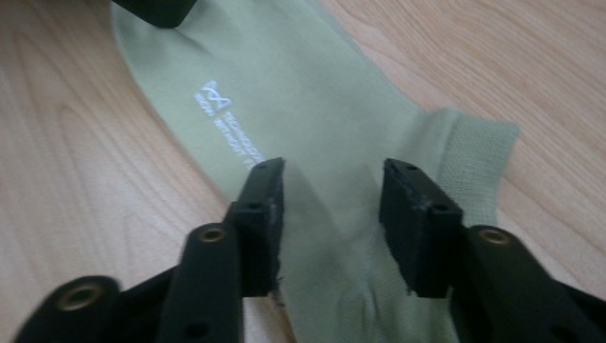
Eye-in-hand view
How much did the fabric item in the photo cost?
Can't tell from the photo.
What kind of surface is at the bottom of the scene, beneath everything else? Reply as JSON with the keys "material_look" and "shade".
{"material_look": "wood grain", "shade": "light"}
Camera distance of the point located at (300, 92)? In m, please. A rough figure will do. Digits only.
0.11
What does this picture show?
A black two-fingered gripper is positioned over a pale green piece of fabric with small white printing, lying on a light wood-grain surface.
